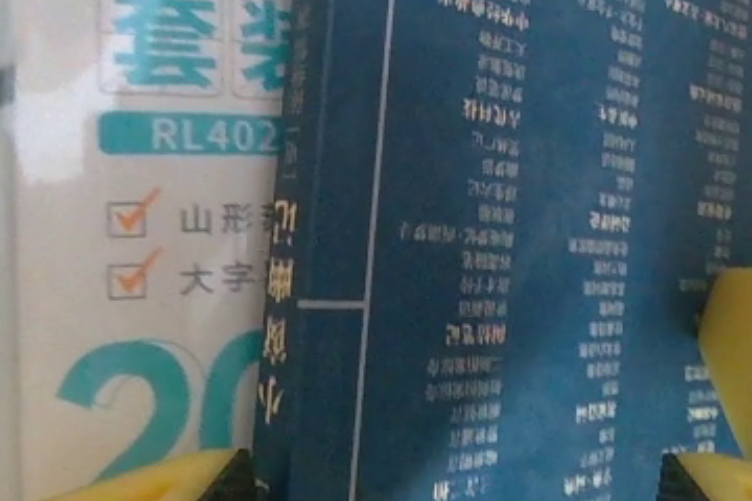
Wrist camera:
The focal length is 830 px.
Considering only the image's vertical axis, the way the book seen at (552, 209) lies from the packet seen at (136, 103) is down.
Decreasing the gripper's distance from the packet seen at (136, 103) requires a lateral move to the left.
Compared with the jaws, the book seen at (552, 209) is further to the right in the image.
